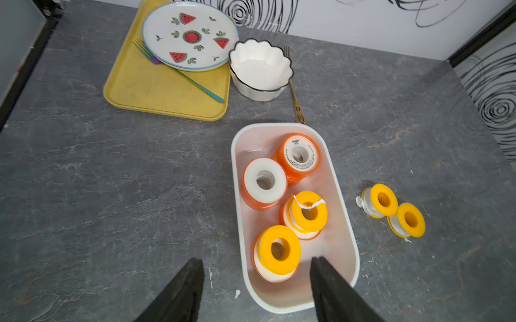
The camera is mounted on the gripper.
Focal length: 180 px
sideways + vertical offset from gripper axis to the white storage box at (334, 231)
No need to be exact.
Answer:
13 centimeters right / 13 centimeters down
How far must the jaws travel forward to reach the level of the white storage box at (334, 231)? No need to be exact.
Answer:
15 centimeters
